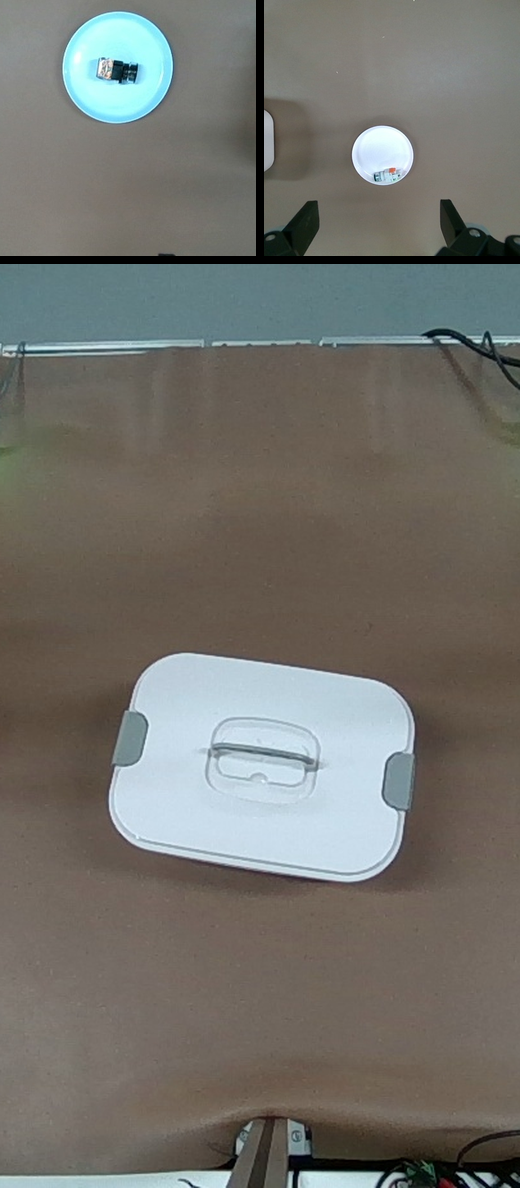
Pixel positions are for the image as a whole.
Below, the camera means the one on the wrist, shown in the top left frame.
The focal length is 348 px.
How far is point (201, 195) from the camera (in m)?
0.633
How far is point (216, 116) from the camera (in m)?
0.608
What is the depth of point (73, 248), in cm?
67.1
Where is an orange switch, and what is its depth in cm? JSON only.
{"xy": [117, 69], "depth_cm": 57.4}
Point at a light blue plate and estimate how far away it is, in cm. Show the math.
Location: (98, 103)
Endpoints: (62, 67), (173, 67)
Size in pixels = 173 - 62 = 111 px
True size ~ 18.8 cm
Depth = focal length * true size / size in pixels = 348 * 18.8 / 111 = 58.9 cm
